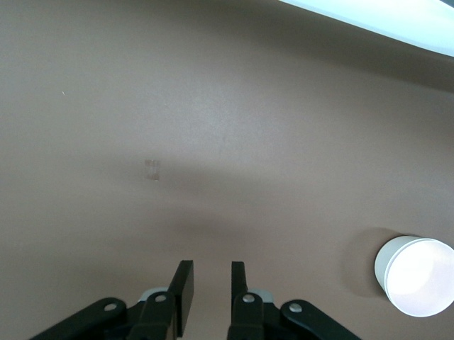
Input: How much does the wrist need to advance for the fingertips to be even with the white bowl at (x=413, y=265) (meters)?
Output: 0.273
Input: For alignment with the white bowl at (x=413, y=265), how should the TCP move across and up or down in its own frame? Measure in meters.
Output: 0.312 to the right, 0.114 down
